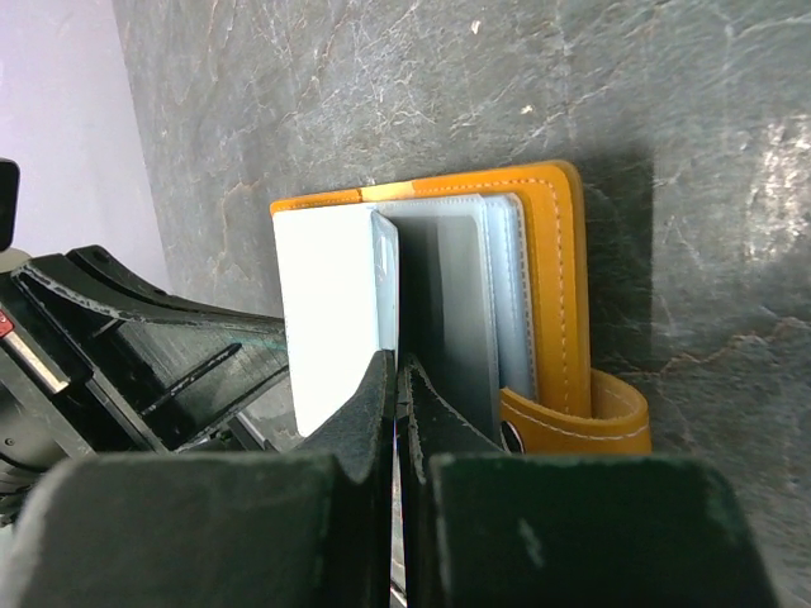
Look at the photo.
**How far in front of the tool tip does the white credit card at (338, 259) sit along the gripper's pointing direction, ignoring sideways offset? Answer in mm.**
approx. 47 mm

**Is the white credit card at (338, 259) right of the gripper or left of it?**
left

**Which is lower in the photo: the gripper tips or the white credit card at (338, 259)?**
the gripper tips

